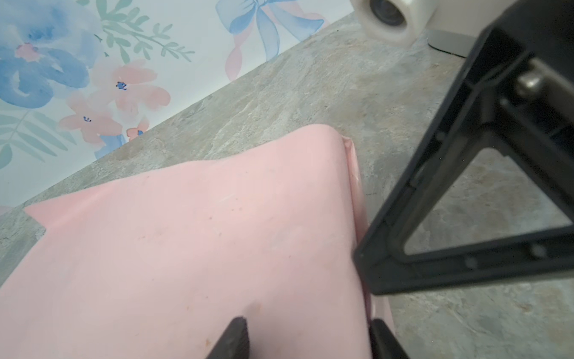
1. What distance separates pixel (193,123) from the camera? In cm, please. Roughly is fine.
40 cm
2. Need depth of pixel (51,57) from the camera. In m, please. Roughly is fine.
0.39 m
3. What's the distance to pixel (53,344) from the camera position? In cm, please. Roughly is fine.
13 cm
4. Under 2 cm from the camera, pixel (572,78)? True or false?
False
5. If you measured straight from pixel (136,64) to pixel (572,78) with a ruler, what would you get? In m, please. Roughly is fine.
0.48 m
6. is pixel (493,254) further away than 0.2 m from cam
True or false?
False
